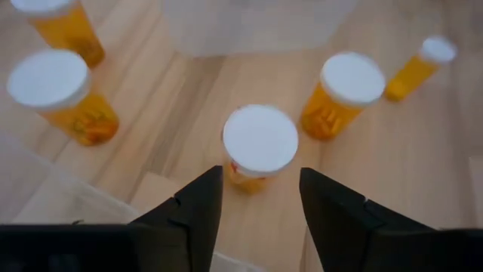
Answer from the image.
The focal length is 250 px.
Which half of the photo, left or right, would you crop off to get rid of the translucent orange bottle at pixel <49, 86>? left
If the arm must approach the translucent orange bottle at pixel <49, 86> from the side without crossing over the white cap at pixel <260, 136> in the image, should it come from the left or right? left
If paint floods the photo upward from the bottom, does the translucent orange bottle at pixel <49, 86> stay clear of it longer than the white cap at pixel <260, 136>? yes
